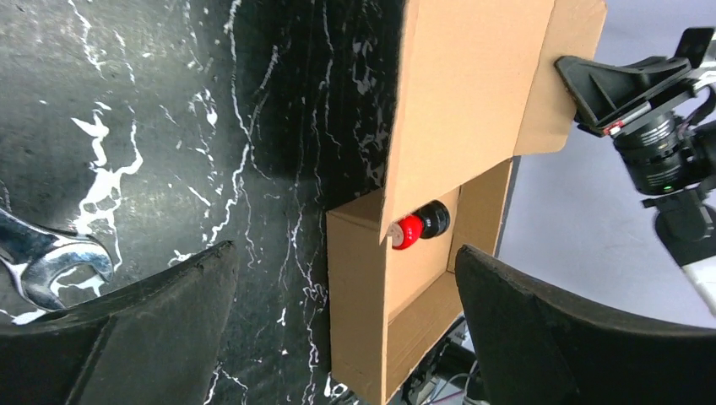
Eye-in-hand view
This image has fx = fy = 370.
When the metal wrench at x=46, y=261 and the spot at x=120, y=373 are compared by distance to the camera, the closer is the spot at x=120, y=373.
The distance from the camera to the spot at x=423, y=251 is forty-six centimetres.
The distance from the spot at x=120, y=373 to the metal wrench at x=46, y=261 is twelve centimetres.
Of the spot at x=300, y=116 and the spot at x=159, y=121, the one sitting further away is the spot at x=300, y=116.
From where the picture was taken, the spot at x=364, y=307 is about thirty centimetres away.
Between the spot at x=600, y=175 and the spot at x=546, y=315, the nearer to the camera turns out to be the spot at x=546, y=315.
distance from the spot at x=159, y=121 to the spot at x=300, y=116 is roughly nine centimetres
